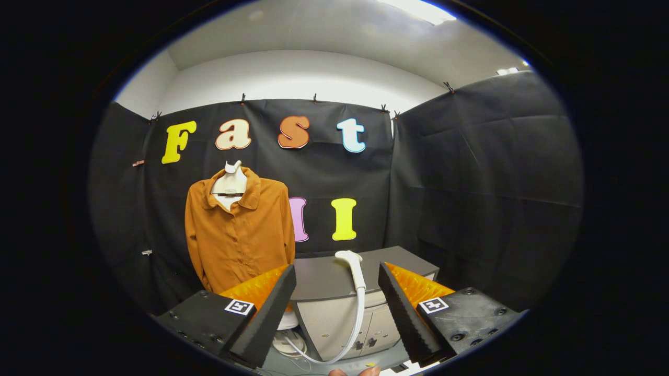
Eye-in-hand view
How much is the distance from the grey cabinet near (334, 282) to the orange shirt near (238, 230), in cm?
Answer:
around 39.7cm
What's the spatial distance between pixel (386, 119) and pixel (252, 285), in cm?
Answer:
around 142.3cm
What depth would a depth sensor at the camera report for the grey cabinet near (334, 282), in cm?
Answer:
around 51.3cm
Which lies at the greater depth: pixel (252, 285) or the orange shirt near (238, 230)?
Answer:
the orange shirt near (238, 230)
Is pixel (246, 292) set back farther from the camera than pixel (404, 198)? (yes/no)
Answer:
no
Which is at less depth: pixel (273, 244) or pixel (302, 194)?
Answer:
pixel (273, 244)
